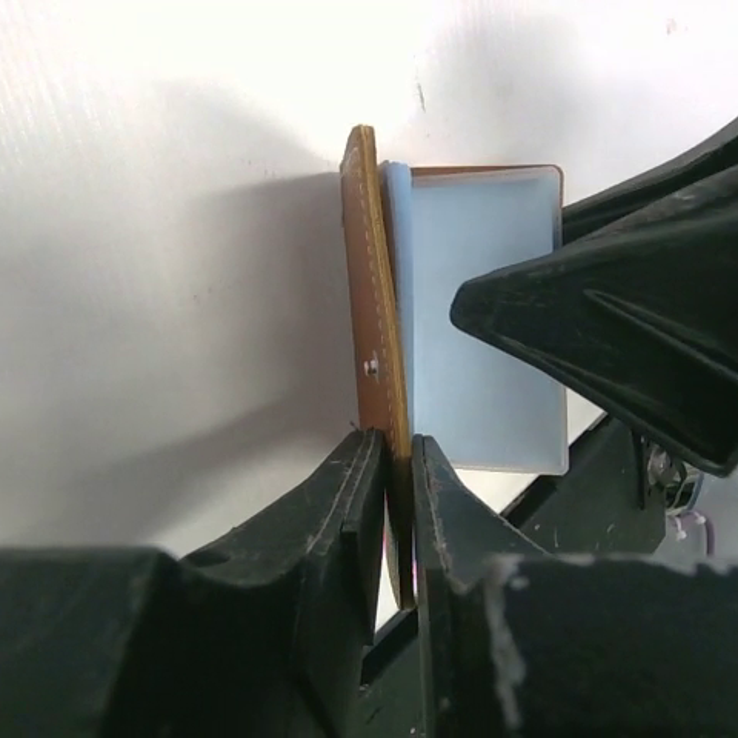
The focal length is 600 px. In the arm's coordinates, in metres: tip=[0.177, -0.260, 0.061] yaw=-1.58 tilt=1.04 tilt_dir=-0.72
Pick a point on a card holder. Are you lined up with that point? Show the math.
Card holder: pixel (374, 277)
Going straight down, the gripper lands at: (270, 405)
Error right in the image ≈ -0.013 m (measured parallel to the ground, though from here the point appears right of the landing spot)
Error up in the image ≈ 0.040 m
Image right, in the arm's axes = (cos(yaw), sin(yaw)) = (cos(-1.58), sin(-1.58)) = (-0.009, -1.000)
Image up, in the arm's axes = (-sin(yaw), cos(yaw)) = (1.000, -0.009)
Move = error right · image right + error up · image up = -0.013 · (-0.009, -1.000) + 0.040 · (1.000, -0.009) = (0.040, 0.013) m
Goal = tip + move = (0.177, -0.260) + (0.040, 0.013) = (0.217, -0.247) m
Distance to move = √(0.040² + 0.013²) = 0.042 m
Lined up (within 0.02 m)? 0.042 ≥ 0.02, so no
